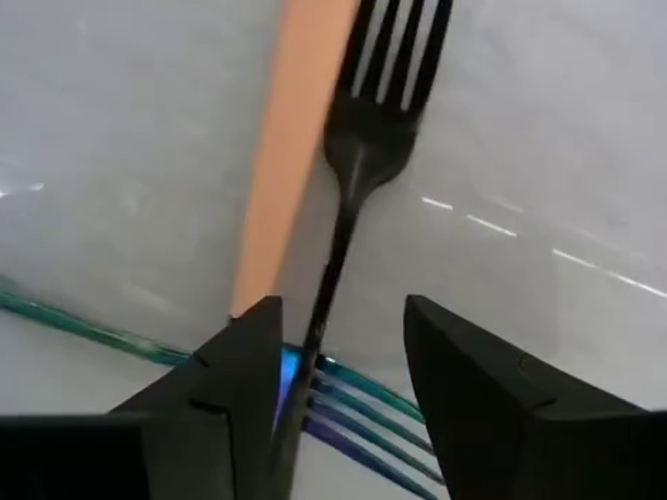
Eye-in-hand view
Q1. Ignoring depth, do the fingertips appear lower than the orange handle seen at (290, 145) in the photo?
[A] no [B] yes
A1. [B] yes

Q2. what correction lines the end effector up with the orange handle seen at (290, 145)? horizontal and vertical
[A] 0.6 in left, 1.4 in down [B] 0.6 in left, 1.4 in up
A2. [B] 0.6 in left, 1.4 in up

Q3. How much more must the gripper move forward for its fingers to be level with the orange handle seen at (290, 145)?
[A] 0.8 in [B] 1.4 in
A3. [B] 1.4 in

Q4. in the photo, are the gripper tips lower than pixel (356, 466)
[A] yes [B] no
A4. [B] no

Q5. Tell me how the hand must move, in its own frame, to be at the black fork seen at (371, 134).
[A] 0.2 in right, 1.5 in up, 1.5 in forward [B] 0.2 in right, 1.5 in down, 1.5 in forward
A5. [A] 0.2 in right, 1.5 in up, 1.5 in forward

